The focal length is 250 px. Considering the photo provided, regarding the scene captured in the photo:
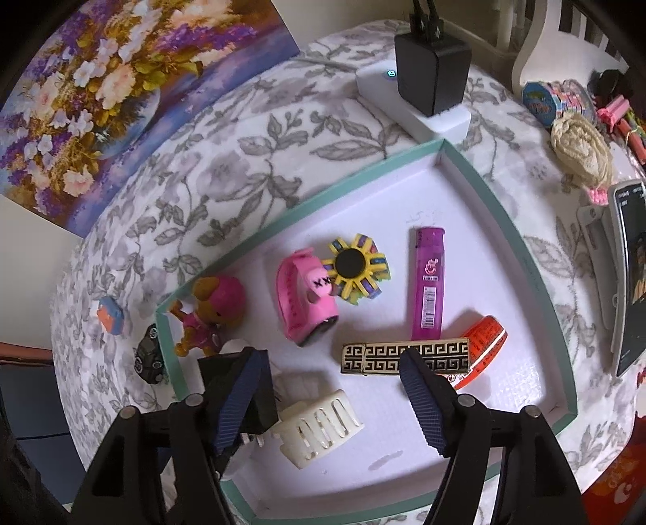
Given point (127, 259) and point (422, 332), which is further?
point (127, 259)

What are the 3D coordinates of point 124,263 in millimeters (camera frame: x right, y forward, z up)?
(-292, 269, 30)

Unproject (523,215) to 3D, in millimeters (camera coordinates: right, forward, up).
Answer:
(157, 148, 56)

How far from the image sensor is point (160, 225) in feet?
0.83

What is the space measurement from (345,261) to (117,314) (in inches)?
12.68

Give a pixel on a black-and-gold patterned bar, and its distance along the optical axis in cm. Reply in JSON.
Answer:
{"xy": [384, 359], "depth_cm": 14.1}

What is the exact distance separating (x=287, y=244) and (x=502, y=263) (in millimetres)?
167

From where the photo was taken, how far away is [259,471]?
0.17 m

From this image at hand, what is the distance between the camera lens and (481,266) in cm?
15.3

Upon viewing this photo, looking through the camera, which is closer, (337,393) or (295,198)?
(337,393)

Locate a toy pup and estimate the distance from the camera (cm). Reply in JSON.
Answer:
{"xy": [212, 313], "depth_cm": 16.8}

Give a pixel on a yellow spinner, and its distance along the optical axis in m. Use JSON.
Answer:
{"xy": [355, 269], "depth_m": 0.135}

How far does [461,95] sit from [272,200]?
18.8 cm

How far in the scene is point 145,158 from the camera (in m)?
0.30

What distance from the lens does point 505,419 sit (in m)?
0.06

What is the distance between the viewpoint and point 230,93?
0.27 m

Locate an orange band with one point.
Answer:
(483, 343)

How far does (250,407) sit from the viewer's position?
0.420 ft

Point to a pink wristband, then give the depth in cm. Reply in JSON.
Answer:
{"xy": [305, 299], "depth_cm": 13.5}

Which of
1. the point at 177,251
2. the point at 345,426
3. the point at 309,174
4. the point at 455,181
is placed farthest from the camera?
the point at 177,251

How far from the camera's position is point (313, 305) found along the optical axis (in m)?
0.13

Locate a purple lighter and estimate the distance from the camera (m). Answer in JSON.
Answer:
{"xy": [429, 283], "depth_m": 0.151}

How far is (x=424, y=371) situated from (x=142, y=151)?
0.48 meters
